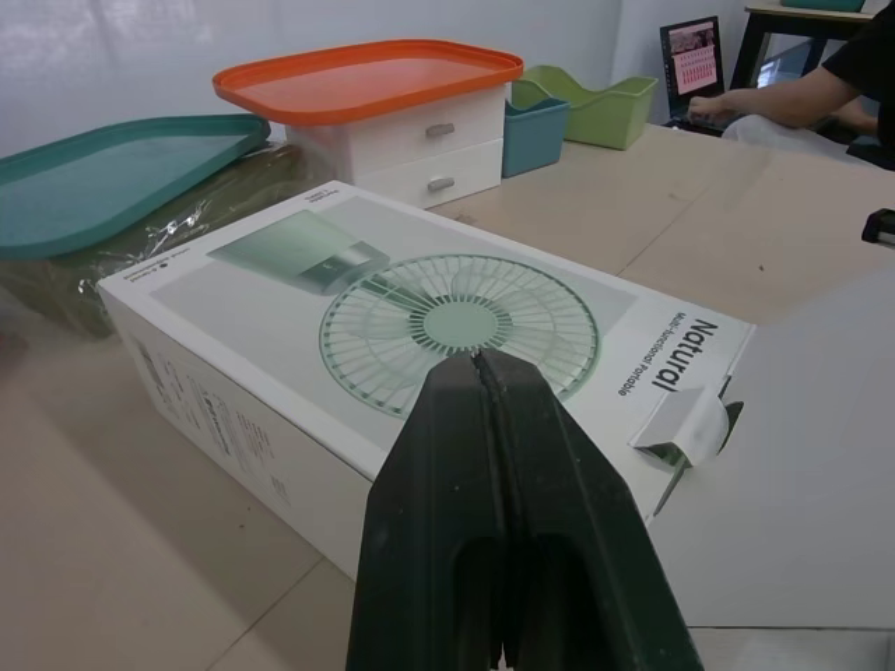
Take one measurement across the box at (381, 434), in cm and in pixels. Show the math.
Physical size ≈ 17.0 cm
Endpoints: (337, 564), (456, 222)
Apparent size = sqrt((456 - 337)^2 + (564 - 222)^2) = 362 px
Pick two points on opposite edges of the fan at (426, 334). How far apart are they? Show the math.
Physical size ≈ 10.7 cm
Endpoints: (320, 346), (592, 317)
Apparent size = sqrt((592 - 320)^2 + (346 - 317)^2) = 274 px
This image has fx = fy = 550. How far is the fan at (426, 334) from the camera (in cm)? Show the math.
Distance from the camera = focal length * physical size / apparent size = 550 * 10.7 / 274 = 21.5 cm
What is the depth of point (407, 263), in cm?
25.4
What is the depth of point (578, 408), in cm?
18.1
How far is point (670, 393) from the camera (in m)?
0.189
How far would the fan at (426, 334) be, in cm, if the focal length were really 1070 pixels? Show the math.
Distance from the camera = focal length * physical size / apparent size = 1070 * 10.7 / 274 = 41.8 cm
